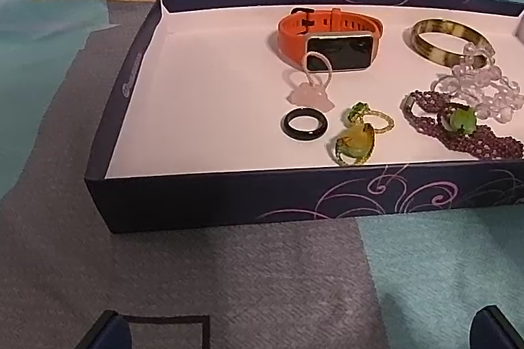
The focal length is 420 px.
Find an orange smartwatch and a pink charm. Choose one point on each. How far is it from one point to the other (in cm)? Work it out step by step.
Orange smartwatch: at (346, 37), depth ≈ 23.5 cm
Pink charm: at (308, 93), depth ≈ 22.4 cm
Offset in the image plane ≈ 4.4 cm
Depth offset = 23.5 - 22.4 = 1.1 cm
Total distance = √(offset in the image plane² + depth offset²) = √(4.4² + 1.1²) = 4.5 cm
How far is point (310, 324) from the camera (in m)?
0.146
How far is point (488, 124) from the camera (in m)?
0.226
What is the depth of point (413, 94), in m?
0.232
